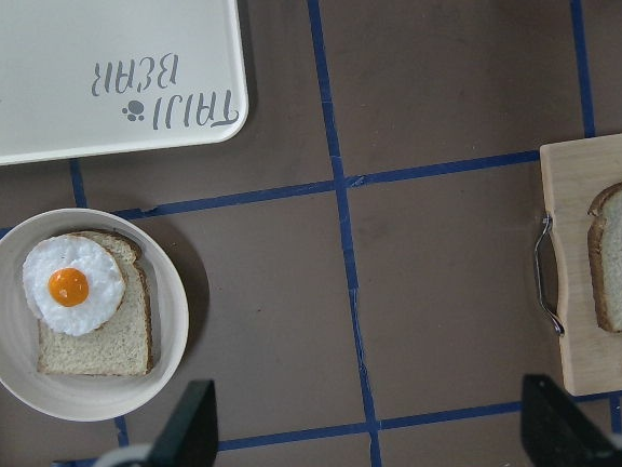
Should a rope on the plate at pixel (x=70, y=397) be pulled rightwards to centre it in the frame?
Yes
If x were measured rightward from the left edge, which of the plate at pixel (x=70, y=397) and the image centre would have the higher x, the centre or the object?
The centre
